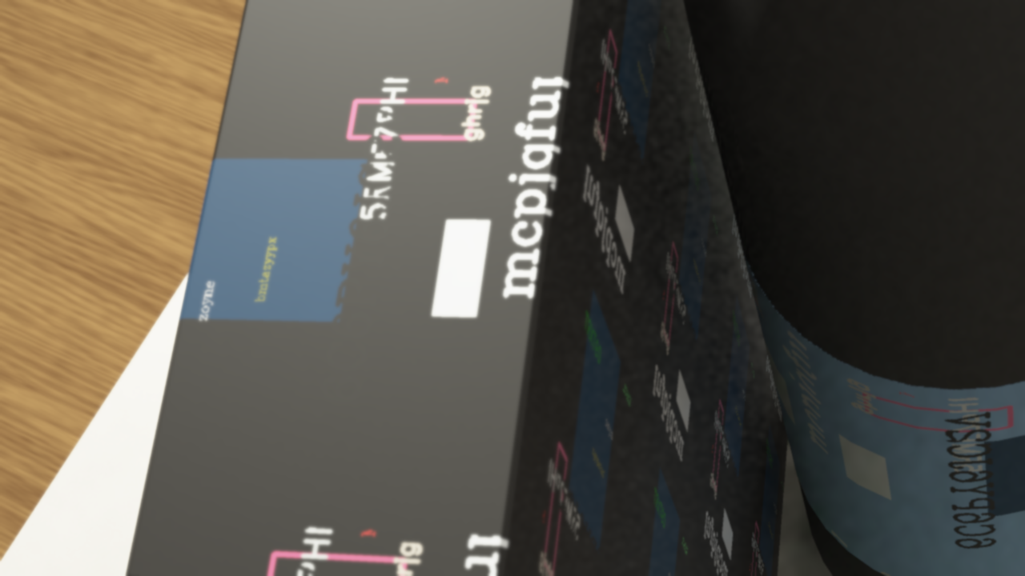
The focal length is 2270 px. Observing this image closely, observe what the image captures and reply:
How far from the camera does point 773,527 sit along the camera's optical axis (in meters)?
0.565

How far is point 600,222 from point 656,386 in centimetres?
5.8

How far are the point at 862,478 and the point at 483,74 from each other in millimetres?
187

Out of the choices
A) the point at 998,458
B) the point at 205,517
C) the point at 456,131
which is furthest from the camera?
the point at 998,458

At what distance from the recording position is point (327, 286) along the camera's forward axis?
31.5 cm

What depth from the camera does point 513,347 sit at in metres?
0.304

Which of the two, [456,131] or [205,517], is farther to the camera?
[456,131]

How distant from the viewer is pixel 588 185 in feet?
1.109

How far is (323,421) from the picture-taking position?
305 millimetres

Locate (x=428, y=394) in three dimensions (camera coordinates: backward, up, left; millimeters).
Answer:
(-304, -14, 11)

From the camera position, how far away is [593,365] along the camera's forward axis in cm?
34.4

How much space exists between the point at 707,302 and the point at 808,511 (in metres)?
0.120

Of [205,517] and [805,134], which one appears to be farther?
[805,134]

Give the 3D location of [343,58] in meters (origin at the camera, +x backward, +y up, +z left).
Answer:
(-0.332, 0.034, 0.025)

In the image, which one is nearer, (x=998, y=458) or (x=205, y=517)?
(x=205, y=517)

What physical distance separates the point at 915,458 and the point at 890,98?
0.126 m

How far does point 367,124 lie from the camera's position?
12.82 inches

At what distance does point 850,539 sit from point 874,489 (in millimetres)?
45

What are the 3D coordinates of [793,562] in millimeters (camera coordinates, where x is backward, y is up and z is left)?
(-577, -70, -71)

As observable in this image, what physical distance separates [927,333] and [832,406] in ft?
0.179

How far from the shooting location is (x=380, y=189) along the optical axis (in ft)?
1.050

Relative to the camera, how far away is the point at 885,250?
1.245 feet

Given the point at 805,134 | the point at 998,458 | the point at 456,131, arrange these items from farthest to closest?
the point at 998,458
the point at 805,134
the point at 456,131
